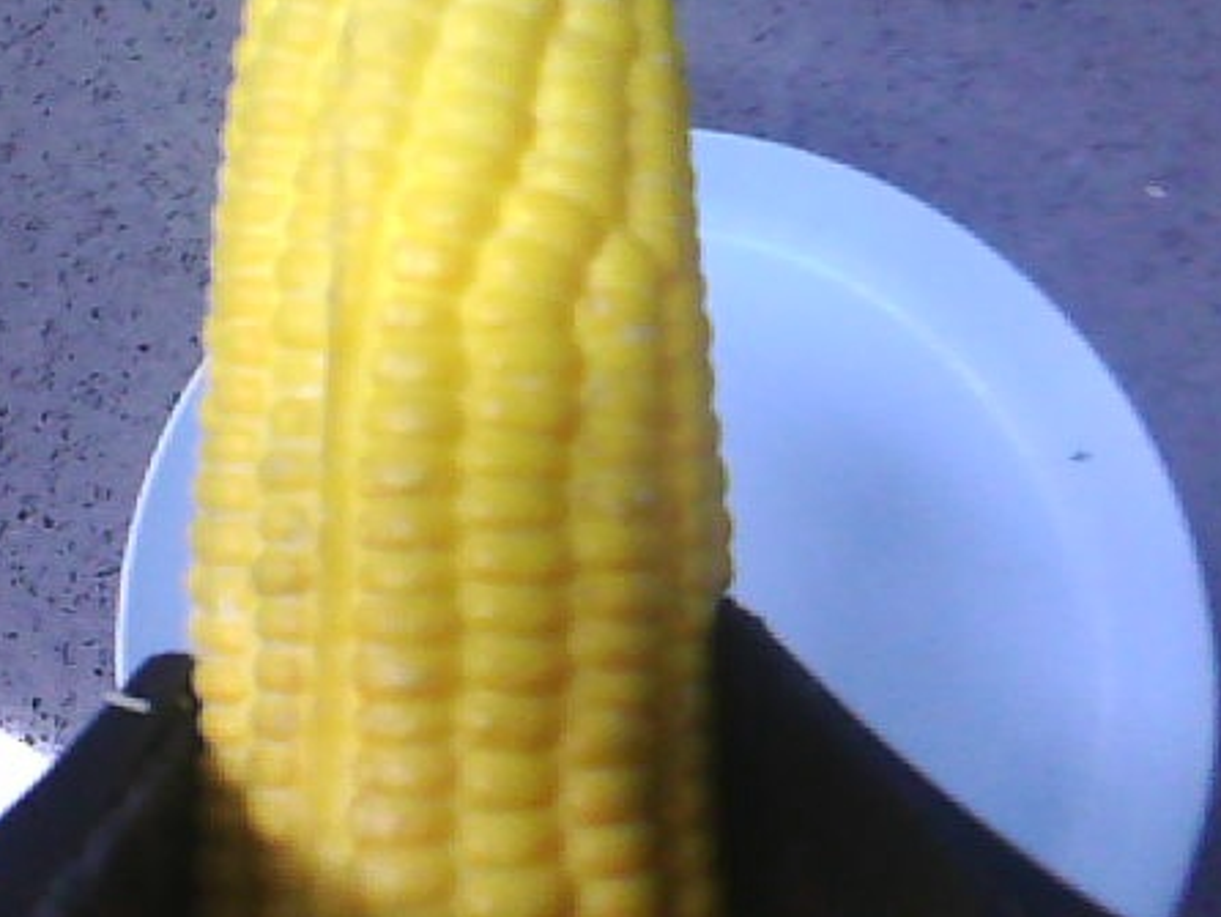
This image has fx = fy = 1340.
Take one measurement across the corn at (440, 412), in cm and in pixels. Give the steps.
Actual span ≈ 4.1 cm
Endpoints: (204, 415), (711, 409)
Apparent span = √((711 − 204)² + (415 − 409)²) = 507 px
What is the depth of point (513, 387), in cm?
9.9
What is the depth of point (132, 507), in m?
0.28
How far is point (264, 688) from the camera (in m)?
0.10
